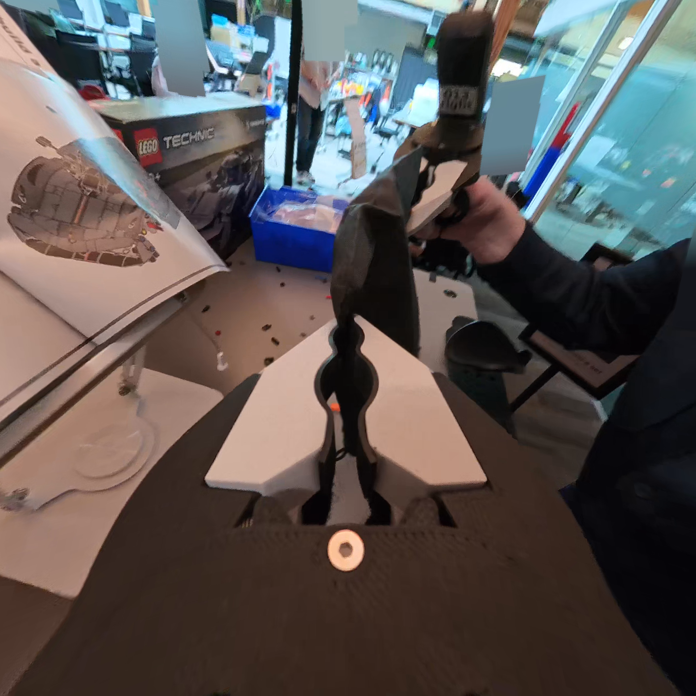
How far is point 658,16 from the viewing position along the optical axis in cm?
255.9

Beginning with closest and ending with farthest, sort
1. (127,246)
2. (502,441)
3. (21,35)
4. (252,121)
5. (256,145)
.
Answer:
(502,441) < (127,246) < (21,35) < (252,121) < (256,145)

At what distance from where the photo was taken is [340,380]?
0.475 ft

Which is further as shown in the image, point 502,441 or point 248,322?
point 248,322

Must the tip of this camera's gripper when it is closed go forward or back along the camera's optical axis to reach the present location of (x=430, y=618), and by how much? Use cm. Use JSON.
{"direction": "back", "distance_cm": 11.0}

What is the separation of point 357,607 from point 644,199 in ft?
11.555

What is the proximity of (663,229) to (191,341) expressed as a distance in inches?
126.62

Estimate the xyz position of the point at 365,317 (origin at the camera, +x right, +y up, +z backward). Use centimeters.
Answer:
(0.9, 1.5, -14.5)

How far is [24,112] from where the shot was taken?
204mm

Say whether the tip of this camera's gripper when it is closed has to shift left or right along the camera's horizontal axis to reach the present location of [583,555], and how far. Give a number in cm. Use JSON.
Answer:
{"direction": "right", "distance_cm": 4.2}

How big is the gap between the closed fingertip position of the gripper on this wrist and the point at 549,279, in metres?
0.368

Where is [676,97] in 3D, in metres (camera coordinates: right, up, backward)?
(2.565, 1.959, -2.282)

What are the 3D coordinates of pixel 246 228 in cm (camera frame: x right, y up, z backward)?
(-24.1, 28.4, -69.3)

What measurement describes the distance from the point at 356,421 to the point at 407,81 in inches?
260.41

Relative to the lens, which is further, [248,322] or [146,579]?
[248,322]

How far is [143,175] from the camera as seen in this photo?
28.0cm

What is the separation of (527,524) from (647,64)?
4.551 m

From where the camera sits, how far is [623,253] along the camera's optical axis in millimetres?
617

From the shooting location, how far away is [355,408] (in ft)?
0.509

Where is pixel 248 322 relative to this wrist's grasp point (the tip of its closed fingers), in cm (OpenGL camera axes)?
(-17.7, 3.0, -36.8)

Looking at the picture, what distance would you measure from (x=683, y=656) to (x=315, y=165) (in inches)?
210.43

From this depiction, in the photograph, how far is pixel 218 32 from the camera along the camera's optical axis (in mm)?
4550

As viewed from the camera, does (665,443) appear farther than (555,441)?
No

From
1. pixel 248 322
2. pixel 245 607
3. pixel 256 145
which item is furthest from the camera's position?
pixel 256 145

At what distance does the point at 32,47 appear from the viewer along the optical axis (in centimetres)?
24.9

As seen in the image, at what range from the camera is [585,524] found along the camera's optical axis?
1.113ft

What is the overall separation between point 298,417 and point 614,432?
425 millimetres
